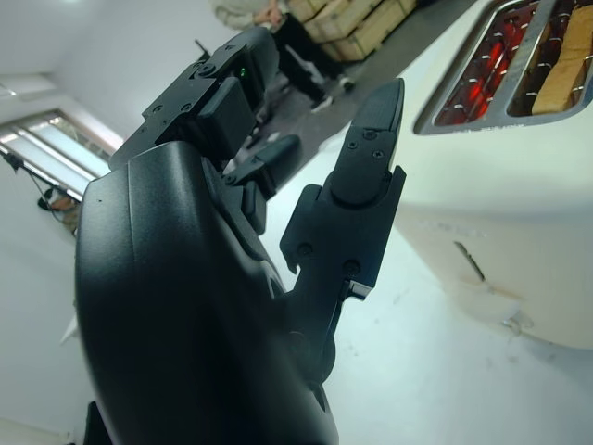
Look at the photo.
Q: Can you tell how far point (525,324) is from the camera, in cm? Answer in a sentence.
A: It's about 17.8 cm away.
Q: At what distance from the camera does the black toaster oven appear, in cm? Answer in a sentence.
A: I can't spot any black toaster oven.
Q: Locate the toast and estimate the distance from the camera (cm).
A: (565,65), 14.7 cm
